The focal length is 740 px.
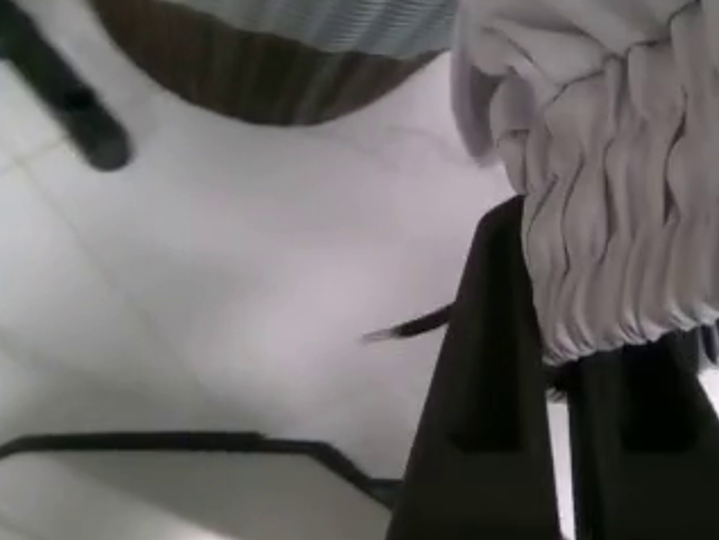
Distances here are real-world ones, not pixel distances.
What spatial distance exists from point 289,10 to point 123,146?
226 millimetres

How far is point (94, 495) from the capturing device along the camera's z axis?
36.5 centimetres

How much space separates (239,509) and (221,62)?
0.360 meters

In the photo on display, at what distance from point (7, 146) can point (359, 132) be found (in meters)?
0.301

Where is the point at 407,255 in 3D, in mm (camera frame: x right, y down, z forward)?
(50, -14, 716)

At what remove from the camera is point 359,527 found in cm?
40.0

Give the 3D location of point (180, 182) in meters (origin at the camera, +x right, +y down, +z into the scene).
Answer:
(-0.153, -0.078, 0.678)

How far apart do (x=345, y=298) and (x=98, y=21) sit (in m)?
0.333

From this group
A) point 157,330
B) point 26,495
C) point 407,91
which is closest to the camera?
point 26,495

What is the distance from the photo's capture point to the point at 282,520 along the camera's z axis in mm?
384

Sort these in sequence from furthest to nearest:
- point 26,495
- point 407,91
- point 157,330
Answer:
point 407,91 → point 157,330 → point 26,495

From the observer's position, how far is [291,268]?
68.3 cm

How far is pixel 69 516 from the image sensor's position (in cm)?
36.0

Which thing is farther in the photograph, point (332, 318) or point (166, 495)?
point (332, 318)

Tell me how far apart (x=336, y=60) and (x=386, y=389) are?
0.295 m

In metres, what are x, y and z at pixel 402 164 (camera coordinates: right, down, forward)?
(0.047, -0.106, 0.739)

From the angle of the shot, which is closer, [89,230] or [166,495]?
[166,495]

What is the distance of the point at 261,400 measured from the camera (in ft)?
2.129

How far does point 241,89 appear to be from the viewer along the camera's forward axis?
630mm

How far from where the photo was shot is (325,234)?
0.700 metres

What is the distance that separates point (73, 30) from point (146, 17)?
0.143 meters

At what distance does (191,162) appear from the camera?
68.5 centimetres

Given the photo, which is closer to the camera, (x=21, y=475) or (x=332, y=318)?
(x=21, y=475)
